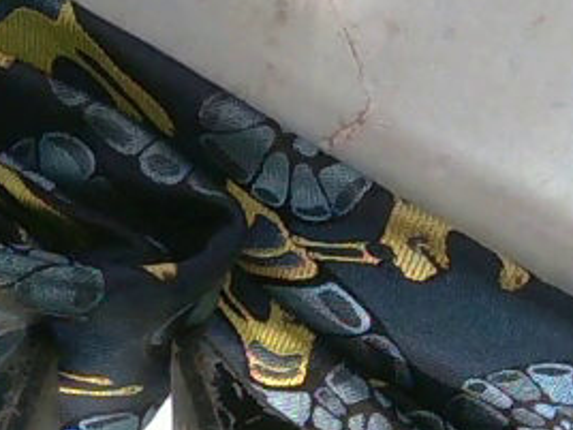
What's the spatial distance between the unrolled length at [529, 386] and the spot at [548, 197]?
=> 0.028 m
What's the spatial distance between the spot at [328, 210] and the spot at [308, 67]?
=> 0.020 m
What's the spatial distance between the spot at [152, 172] and the spot at [69, 268]?
=> 0.021 m
What's the spatial distance between the spot at [392, 129] and the spot at [308, 343]?
=> 0.038 m
i need the depth for the unrolled length at [529, 386]
=> 0.135 m
Is the spot at [308, 343] more distant from the camera than 0.27 m?
=> No
